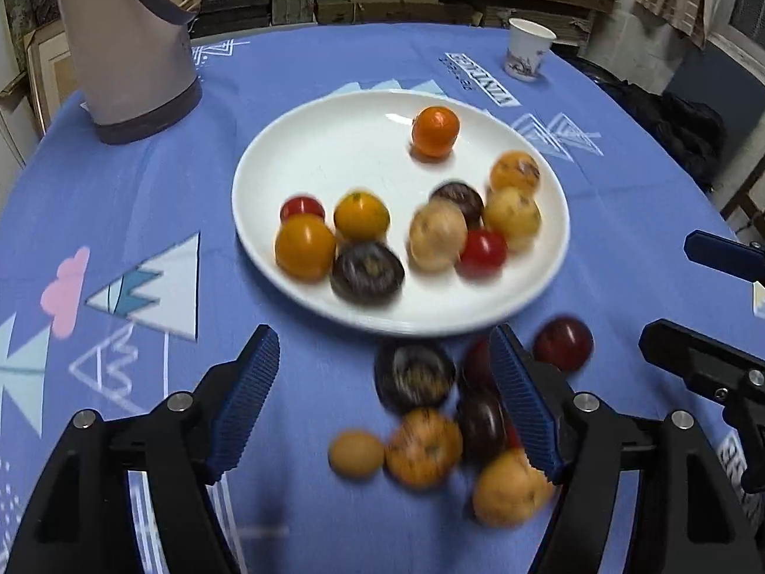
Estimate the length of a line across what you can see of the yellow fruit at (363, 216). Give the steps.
Real size ≈ 3.7 cm
Endpoints: (333, 216), (389, 216)
Size in pixels = 389 - 333 = 56 px
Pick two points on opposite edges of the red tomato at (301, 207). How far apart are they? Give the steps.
Real size ≈ 2.8 cm
Endpoints: (280, 209), (321, 206)
Size in pixels = √((321 - 280)² + (209 - 206)²) = 41 px
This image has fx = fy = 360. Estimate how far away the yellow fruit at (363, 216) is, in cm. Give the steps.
Depth = focal length · real size / size in pixels = 360 · 3.7 / 56 = 23.8 cm
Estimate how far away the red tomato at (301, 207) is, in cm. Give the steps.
Depth = focal length · real size / size in pixels = 360 · 2.8 / 41 = 24.6 cm
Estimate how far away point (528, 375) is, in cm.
8.4
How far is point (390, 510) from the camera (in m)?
0.15
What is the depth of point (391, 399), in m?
0.18
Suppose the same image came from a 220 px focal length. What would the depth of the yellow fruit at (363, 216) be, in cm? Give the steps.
Depth = focal length · real size / size in pixels = 220 · 3.7 / 56 = 14.5 cm
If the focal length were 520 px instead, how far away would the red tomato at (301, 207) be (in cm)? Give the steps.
Depth = focal length · real size / size in pixels = 520 · 2.8 / 41 = 35.5 cm
